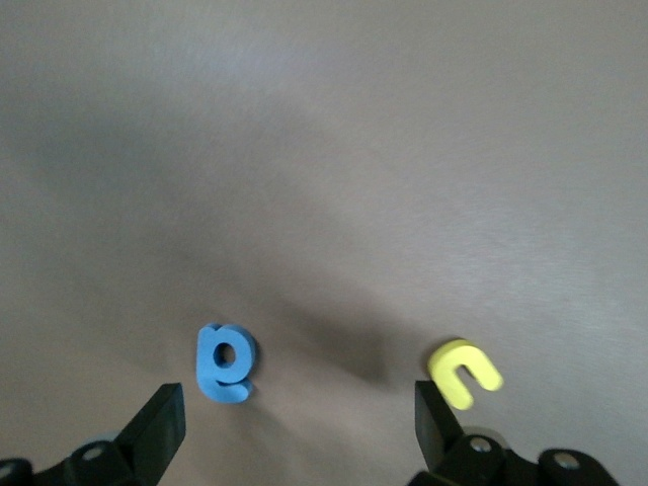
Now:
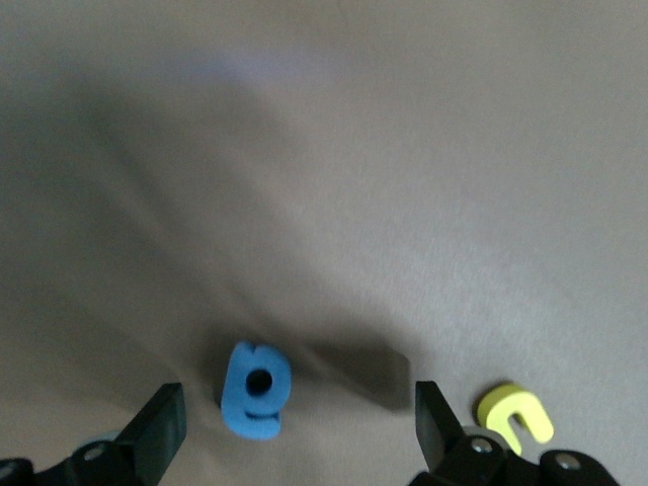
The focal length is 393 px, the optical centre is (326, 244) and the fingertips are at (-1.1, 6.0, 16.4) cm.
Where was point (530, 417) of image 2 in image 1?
[476, 369]
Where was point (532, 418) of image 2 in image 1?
[478, 370]
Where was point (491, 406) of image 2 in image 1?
[439, 360]
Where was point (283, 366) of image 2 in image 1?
[245, 340]
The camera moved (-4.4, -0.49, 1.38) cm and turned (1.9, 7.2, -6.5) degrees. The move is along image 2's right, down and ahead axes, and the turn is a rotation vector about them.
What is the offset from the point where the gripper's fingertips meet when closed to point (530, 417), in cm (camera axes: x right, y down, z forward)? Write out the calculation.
Same point in image 1: (476, 369)
Lens distortion: small
Corrected for the turn = (476, 369) rotated by (-1.9, -7.2, 6.5) degrees = (408, 392)
Parallax in x = 408 - 530 = -122 px
Pixels from centre = 408 - 326 = 82 px
Depth = (focal length · move right - pixels from centre · move ahead) / parallax = (393 · (-4.4) - 82 · 1.38) / (-122) = (-1729.2 - 113.16) / (-122) = -1842.36 / (-122) = 15.1 cm
Right of the camera = (x - centre x) · depth / focal length = (530 - 326) · 15.1 / 393 = 7.8 cm
Down from the camera = (y - centre y) · depth / focal length = (417 - 244) · 15.1 / 393 = 6.6 cm
From the fingertips = (right, down, depth) - fingertips = (7.8, 6.6, 15.1) - (-1.1, 6.0, 16.4) = (8.9, 0.6, -1.3) cm
Is that point where the fingertips would close? no
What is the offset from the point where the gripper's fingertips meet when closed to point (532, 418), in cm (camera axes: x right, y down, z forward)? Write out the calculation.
Same point in image 1: (478, 370)
Lens distortion: small
Corrected for the turn = (478, 370) rotated by (-1.9, -7.2, 6.5) degrees = (410, 393)
Parallax in x = 410 - 532 = -122 px
Pixels from centre = 410 - 326 = 84 px
Depth = (focal length · move right - pixels from centre · move ahead) / parallax = (393 · (-4.4) - 84 · 1.38) / (-122) = (-1729.2 - 115.92) / (-122) = -1845.12 / (-122) = 15.1 cm
Right of the camera = (x - centre x) · depth / focal length = (532 - 326) · 15.1 / 393 = 7.9 cm
Down from the camera = (y - centre y) · depth / focal length = (418 - 244) · 15.1 / 393 = 6.7 cm
From the fingertips = (right, down, depth) - fingertips = (7.9, 6.7, 15.1) - (-1.1, 6.0, 16.4) = (9.0, 0.7, -1.3) cm
Is that point where the fingertips would close? no
